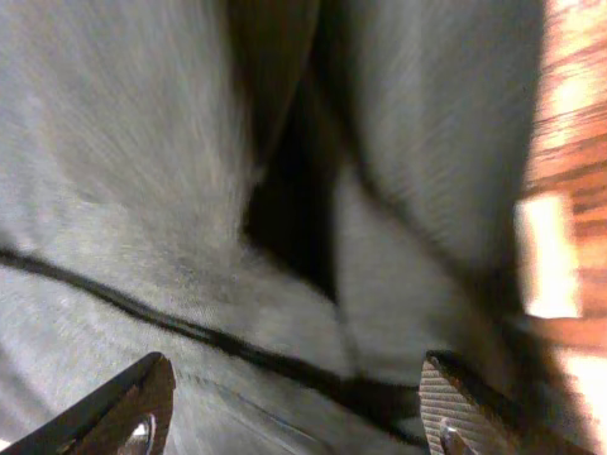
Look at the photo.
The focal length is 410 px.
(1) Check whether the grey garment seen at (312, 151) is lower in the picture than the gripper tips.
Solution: No.
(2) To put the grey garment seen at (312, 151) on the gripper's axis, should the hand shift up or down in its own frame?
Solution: Move up.
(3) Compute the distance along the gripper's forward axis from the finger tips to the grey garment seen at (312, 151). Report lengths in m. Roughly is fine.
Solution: 0.03 m or so.
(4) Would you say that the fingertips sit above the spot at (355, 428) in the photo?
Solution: Yes.
